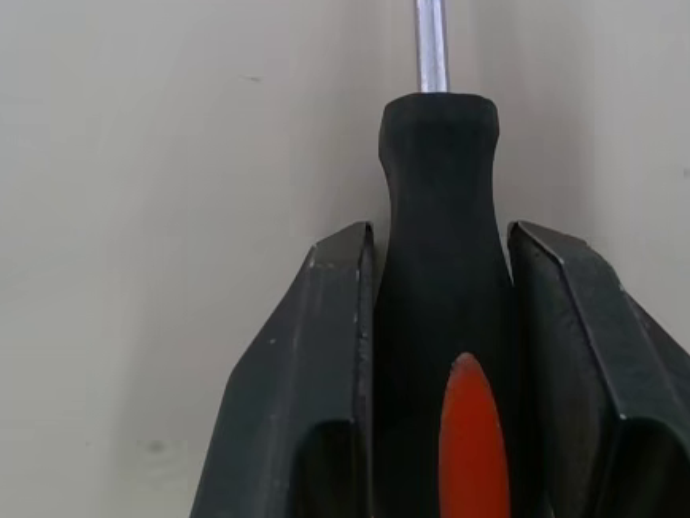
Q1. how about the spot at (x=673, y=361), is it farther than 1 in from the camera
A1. Yep.

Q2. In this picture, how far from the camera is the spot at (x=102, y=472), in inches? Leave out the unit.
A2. 3.8

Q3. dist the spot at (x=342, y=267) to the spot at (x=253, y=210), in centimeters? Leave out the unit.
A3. 3.2

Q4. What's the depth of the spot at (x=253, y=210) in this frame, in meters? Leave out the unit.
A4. 0.107

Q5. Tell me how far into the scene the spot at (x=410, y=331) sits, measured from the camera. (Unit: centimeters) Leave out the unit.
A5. 8.0

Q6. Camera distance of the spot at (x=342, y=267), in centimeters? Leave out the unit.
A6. 8.1

